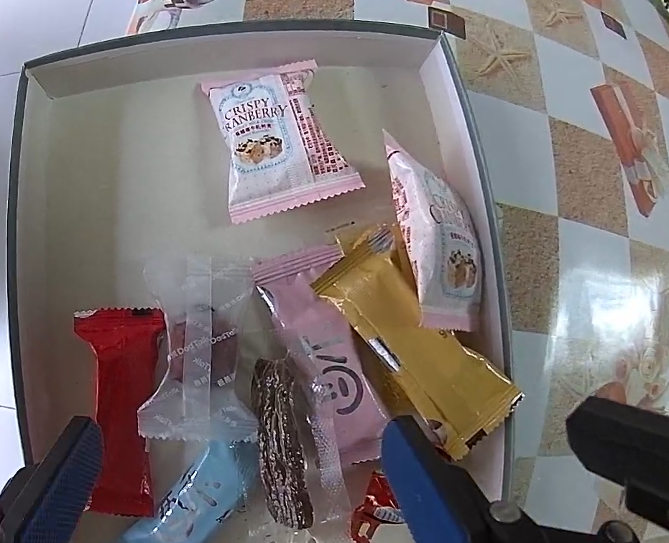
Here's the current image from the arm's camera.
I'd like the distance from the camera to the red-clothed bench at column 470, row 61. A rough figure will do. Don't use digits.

not in frame

